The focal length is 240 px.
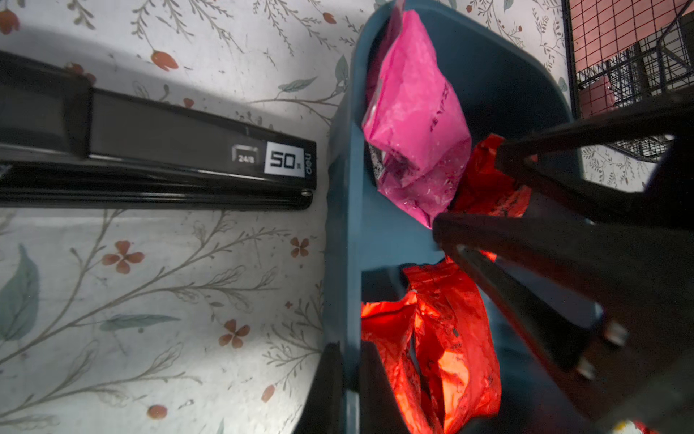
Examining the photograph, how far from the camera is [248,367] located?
0.426 ft

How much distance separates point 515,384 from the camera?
0.174 metres

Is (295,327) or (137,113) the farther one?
(295,327)

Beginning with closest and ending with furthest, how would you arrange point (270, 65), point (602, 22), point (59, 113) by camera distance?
point (59, 113)
point (270, 65)
point (602, 22)

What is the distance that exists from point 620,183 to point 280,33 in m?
0.469

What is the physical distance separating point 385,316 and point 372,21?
13.2 cm

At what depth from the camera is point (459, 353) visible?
5.50 inches

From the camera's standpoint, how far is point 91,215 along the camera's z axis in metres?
0.110

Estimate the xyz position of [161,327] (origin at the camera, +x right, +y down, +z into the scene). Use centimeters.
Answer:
(-8.9, 4.9, 11.7)

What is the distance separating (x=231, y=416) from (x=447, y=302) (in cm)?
13.2

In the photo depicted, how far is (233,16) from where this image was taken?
14.5cm

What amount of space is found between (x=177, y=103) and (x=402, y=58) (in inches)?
4.54

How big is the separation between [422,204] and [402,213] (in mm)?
16

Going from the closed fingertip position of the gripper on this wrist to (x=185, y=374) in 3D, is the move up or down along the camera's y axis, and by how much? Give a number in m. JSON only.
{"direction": "down", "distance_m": 0.022}

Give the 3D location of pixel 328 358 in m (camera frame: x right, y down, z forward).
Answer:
(-0.006, 0.045, 0.082)

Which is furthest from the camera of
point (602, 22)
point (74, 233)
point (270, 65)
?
point (602, 22)

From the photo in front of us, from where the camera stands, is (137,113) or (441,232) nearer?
(137,113)

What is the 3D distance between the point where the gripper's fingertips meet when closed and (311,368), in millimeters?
61

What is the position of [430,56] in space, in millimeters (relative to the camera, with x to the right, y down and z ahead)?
(36, -64, 104)

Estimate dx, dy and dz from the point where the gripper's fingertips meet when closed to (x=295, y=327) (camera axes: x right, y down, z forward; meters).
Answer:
(-0.030, 0.009, 0.046)

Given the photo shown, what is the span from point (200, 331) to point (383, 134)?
126 millimetres

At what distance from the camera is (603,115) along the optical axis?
103mm

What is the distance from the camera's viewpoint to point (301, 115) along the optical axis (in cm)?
15.7

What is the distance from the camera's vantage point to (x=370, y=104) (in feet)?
0.302

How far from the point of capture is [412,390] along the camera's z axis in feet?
0.395

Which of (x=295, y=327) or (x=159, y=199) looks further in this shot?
(x=295, y=327)

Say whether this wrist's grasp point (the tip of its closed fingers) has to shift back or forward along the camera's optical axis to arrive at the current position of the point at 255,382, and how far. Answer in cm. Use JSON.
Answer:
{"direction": "forward", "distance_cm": 3.5}
